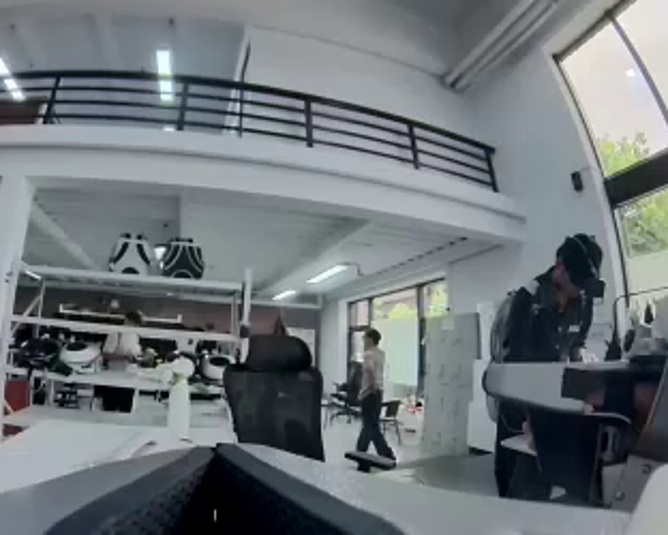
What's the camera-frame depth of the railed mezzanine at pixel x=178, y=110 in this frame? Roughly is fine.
Approx. 9 ft.
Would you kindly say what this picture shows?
It shows a bright, high-ceilinged workspace with a railed upper level, a black office chair, shelving and a few people.
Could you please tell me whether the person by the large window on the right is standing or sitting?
Standing
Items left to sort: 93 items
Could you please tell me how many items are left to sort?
93 items
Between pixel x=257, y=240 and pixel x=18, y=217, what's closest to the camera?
Pixel x=18, y=217.
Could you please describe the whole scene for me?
This is a bright indoor workspace with white walls, tall windows on the right and an upper level edged by a black railing. A black office chair sits near the middle, with white shelving holding various items to its left. One person in dark clothing and a cap stands at the right, while others are further back in the room.
